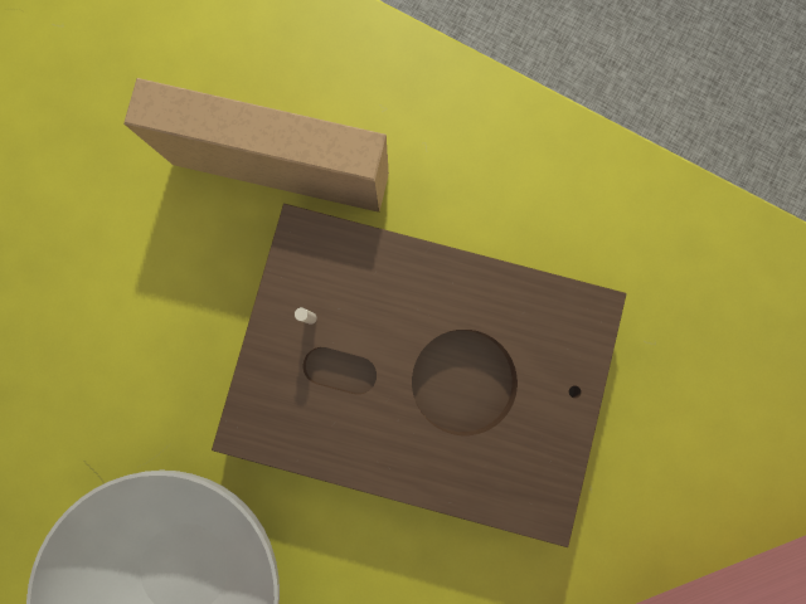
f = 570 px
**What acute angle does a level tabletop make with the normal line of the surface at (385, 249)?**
~90 deg.

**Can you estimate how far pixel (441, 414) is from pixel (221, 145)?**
~0.154 meters.

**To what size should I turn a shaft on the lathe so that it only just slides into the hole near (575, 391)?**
~0.006 meters.

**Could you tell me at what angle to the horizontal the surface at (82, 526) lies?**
~57 deg.

